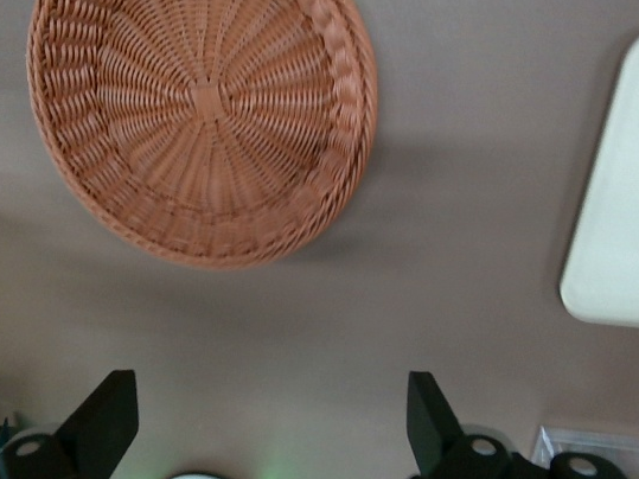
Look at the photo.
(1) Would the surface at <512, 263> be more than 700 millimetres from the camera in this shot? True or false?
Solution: False
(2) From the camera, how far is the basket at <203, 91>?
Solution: The basket at <203, 91> is at a depth of 406 millimetres.
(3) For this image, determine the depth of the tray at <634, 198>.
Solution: The camera sees the tray at <634, 198> at a depth of 415 millimetres.
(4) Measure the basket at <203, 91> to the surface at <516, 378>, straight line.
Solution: Taking depth into account, the basket at <203, 91> and the surface at <516, 378> are 437 millimetres apart.
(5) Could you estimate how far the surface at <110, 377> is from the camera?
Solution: From the lens, the surface at <110, 377> is about 139 millimetres away.
